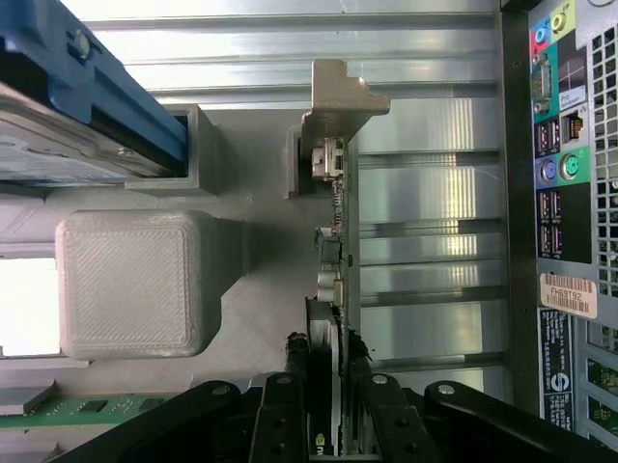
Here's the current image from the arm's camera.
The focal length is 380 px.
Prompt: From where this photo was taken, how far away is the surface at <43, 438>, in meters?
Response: approx. 0.206 m

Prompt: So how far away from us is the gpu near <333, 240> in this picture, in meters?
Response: approx. 0.150 m

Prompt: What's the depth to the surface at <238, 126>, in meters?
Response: approx. 0.209 m

